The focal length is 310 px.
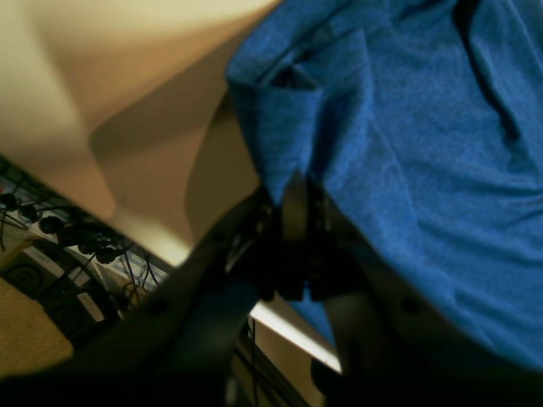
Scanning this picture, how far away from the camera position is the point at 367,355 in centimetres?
7.1

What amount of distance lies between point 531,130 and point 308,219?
0.780 feet

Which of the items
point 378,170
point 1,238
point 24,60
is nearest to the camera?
point 24,60

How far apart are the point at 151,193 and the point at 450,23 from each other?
0.22 metres

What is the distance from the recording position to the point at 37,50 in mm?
119

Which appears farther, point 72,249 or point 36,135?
point 72,249

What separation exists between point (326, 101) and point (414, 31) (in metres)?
0.09

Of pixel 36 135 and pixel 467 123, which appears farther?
pixel 467 123

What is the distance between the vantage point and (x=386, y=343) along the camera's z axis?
0.199 ft

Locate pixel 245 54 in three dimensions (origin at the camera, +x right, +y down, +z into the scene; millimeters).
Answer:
(-12, -68, 142)

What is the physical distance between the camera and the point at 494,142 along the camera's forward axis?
8.39 inches

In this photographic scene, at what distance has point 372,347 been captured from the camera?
0.221 feet

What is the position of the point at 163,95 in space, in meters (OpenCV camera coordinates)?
(-0.046, -0.046, 0.135)

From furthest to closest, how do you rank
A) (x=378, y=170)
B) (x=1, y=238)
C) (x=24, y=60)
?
(x=1, y=238), (x=378, y=170), (x=24, y=60)

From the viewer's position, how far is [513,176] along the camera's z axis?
0.22 m

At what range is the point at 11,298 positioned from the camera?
69.5 cm

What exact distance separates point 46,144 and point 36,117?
10mm

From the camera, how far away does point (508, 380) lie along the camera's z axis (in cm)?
3.8

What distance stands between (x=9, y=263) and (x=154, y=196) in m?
0.78

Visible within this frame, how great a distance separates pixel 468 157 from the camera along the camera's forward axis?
0.20 metres

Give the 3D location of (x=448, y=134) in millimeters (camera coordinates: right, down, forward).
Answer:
(114, -44, 191)

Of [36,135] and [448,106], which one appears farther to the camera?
[448,106]

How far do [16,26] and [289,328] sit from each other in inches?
6.57
